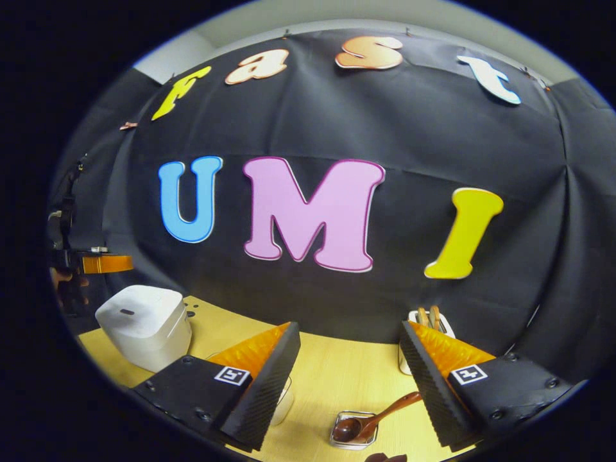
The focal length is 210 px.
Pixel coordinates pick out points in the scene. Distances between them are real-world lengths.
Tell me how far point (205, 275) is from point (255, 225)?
1.160ft

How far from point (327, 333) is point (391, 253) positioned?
1.325 ft

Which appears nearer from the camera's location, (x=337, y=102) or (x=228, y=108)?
(x=337, y=102)

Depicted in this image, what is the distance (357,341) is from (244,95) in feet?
3.309

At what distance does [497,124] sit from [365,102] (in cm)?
39.4

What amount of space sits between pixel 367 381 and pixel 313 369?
0.514 ft

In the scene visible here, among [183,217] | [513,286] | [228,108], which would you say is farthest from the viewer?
[183,217]

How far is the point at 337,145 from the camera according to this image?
0.455 m

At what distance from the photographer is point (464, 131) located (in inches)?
14.00

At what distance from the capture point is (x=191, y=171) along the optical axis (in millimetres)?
567

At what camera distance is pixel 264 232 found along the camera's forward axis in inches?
21.73

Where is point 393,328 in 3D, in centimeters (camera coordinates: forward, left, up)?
(56.0, -26.6, -36.6)

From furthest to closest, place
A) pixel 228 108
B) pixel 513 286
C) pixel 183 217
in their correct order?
pixel 183 217 → pixel 228 108 → pixel 513 286

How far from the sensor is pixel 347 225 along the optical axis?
486mm

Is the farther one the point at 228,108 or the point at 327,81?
the point at 228,108

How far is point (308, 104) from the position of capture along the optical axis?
45.9cm

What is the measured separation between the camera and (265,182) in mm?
512

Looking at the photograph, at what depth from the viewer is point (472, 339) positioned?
424 mm

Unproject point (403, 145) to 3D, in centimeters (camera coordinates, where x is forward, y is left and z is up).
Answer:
(41.4, -21.7, 23.7)

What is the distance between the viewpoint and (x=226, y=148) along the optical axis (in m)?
0.529

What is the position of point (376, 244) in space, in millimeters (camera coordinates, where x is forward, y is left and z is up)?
(488, -168, -39)

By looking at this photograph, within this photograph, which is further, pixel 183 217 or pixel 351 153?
pixel 183 217

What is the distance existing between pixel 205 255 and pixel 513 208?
978 millimetres
